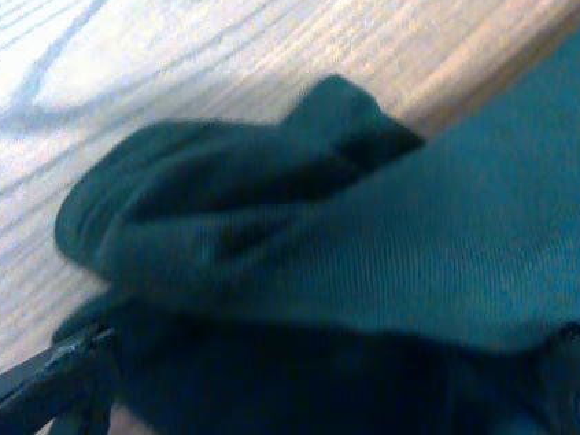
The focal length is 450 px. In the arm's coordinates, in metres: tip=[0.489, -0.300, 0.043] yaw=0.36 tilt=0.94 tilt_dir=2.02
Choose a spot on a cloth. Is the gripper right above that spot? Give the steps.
Cloth: at (322, 251)
Spot straight below the gripper: (346, 366)
Gap right in the image ≈ -0.003 m
Gap up in the image ≈ 0.024 m
Image right, in the arm's axes = (cos(yaw), sin(yaw)) = (cos(0.36), sin(0.36)) = (0.936, 0.352)
Image up, in the arm's axes = (-sin(yaw), cos(yaw)) = (-0.352, 0.936)
Move = gap right × image right + gap up × image up = -0.003 × (0.936, 0.352) + 0.024 × (-0.352, 0.936) = (-0.011, 0.021) m
Goal = tip + move = (0.489, -0.300) + (-0.011, 0.021) = (0.478, -0.279) m
Length of the move = √((-0.011)² + 0.021²) = 0.024 m
Lined up (within 0.02 m)? 0.024 ≥ 0.02, so no
